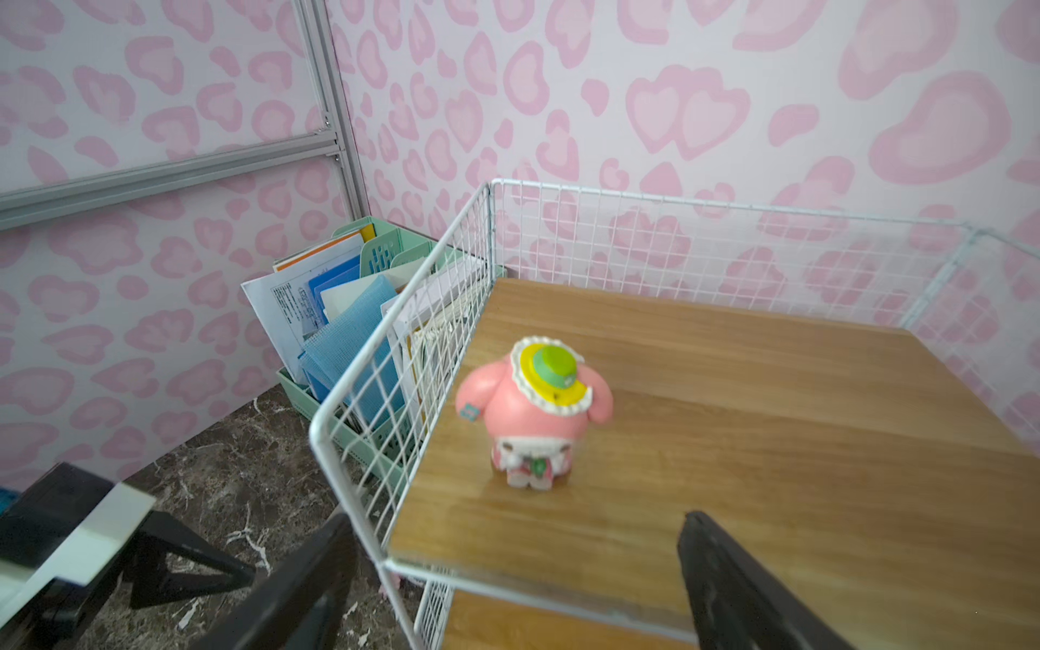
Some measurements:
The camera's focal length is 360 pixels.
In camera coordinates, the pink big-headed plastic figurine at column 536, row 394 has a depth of 12.1 centimeters.
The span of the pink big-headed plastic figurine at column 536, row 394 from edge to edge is 4.5 centimeters.
